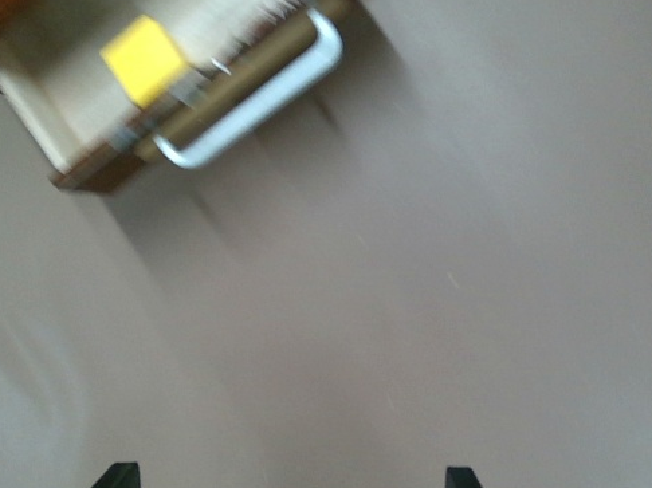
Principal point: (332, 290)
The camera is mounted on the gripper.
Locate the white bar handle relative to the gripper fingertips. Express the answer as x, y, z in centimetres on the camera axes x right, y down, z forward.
0.2, -24.2, 24.0
